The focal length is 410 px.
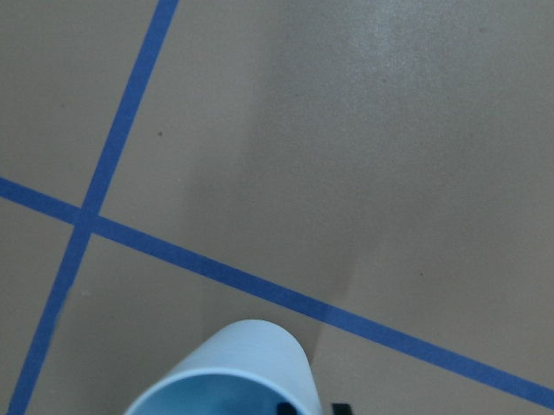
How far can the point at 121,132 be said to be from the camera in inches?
8.33

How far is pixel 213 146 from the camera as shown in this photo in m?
0.210

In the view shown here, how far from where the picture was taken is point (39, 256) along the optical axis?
0.215m

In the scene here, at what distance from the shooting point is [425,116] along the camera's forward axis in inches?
8.13

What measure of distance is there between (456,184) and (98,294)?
19.6 centimetres

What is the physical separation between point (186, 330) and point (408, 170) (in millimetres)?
143

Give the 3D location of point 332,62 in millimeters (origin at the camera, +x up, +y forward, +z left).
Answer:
(74, 206, -28)

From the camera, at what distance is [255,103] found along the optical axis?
0.209 metres

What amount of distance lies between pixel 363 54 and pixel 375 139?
4.3cm

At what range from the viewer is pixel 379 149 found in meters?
0.208

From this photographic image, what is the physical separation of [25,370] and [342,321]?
17.3cm

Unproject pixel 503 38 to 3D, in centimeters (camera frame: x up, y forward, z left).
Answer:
(8.6, 20.3, -11.4)

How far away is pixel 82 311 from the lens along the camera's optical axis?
8.52 inches

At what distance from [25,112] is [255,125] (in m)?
0.121

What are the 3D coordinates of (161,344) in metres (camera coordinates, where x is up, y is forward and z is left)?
(-0.073, 0.216, 0.062)

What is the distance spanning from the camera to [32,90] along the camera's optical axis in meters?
0.211

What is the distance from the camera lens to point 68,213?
0.214m

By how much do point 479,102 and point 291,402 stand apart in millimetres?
169
